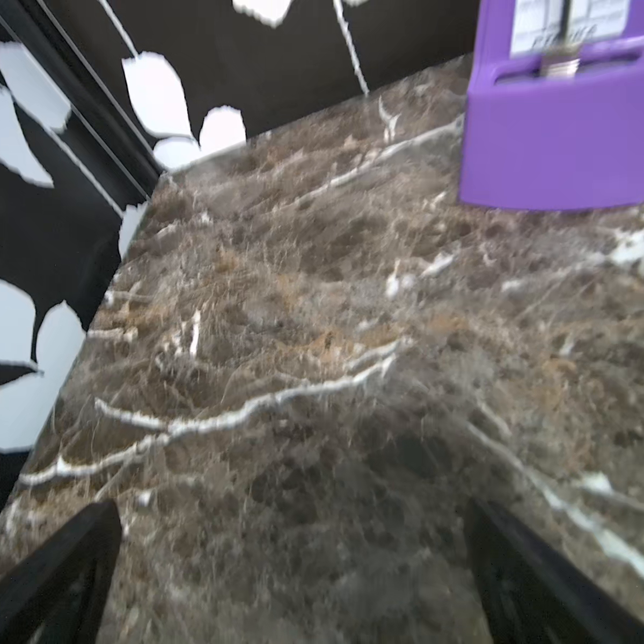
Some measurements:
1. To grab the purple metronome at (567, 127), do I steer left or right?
right
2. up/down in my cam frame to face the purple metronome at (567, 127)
up
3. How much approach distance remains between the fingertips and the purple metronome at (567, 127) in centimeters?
14
